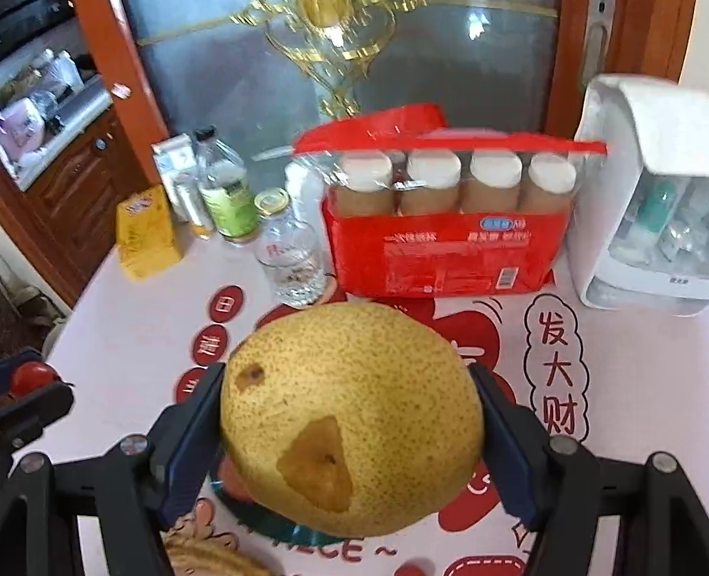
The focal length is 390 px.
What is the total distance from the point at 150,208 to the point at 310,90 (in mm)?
353

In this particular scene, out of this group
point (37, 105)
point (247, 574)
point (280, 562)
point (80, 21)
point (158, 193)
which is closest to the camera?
point (247, 574)

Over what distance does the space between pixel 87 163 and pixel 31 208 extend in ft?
1.218

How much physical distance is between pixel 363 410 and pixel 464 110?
50.3cm

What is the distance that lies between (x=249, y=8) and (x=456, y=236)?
400mm

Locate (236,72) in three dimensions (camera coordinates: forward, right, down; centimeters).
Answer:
(47.6, -17.3, -31.5)

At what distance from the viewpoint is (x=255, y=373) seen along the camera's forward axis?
8.9 cm

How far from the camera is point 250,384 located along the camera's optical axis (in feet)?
0.290

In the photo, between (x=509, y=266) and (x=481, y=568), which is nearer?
(x=481, y=568)

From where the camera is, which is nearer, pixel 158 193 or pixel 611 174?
pixel 611 174

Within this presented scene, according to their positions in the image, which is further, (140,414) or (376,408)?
(140,414)

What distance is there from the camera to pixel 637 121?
0.824 feet

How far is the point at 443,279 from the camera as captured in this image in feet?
1.489

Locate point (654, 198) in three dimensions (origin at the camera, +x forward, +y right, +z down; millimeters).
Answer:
(317, 332, -92)

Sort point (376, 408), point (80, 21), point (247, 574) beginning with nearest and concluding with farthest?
point (376, 408) < point (247, 574) < point (80, 21)

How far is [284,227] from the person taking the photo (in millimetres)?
537

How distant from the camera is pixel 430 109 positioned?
33.9 centimetres

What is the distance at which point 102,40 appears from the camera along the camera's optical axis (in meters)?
0.400

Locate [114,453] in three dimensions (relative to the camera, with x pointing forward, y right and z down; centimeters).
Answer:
(6.8, -5.4, 3.9)

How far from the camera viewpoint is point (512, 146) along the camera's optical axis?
1.104ft

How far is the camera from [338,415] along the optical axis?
0.081 metres

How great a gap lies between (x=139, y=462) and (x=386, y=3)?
0.495 m

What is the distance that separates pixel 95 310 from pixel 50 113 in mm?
1089
